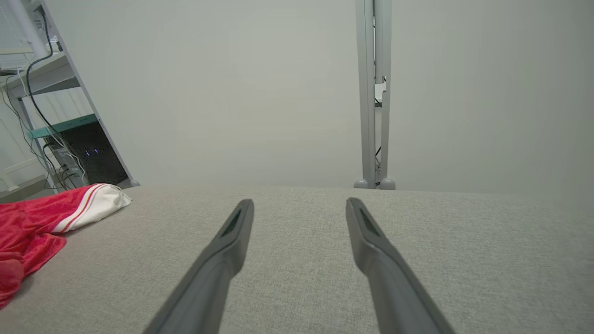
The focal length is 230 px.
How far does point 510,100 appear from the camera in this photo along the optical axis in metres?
0.456

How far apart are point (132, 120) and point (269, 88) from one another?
0.579m

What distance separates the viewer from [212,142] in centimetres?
76.0

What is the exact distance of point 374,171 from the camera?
629 millimetres

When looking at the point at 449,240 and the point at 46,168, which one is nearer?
the point at 449,240

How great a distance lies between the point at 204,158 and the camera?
0.802m

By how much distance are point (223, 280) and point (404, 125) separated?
1.894 feet

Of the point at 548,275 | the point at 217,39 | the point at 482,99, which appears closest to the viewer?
the point at 548,275

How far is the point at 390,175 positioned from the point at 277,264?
1.591 feet

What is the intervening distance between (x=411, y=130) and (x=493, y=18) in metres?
0.257

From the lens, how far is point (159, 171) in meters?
0.912

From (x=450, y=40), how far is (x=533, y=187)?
389mm

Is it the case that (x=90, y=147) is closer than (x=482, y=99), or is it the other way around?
(x=482, y=99)

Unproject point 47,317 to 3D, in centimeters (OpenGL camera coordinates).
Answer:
(-25.1, -15.2, -21.3)

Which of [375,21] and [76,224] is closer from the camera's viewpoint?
[76,224]

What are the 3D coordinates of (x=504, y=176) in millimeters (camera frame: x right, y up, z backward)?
(486, -21, -519)

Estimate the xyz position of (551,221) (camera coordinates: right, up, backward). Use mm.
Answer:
(275, -58, -233)

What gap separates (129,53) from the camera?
70.5cm

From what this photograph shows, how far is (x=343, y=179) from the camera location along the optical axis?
26.02 inches

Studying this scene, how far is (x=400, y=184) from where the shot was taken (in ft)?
2.036

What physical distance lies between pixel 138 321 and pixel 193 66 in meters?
0.651

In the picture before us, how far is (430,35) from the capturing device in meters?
0.460

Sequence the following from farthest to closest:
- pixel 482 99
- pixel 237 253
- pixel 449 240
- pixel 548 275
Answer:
pixel 482 99
pixel 449 240
pixel 548 275
pixel 237 253
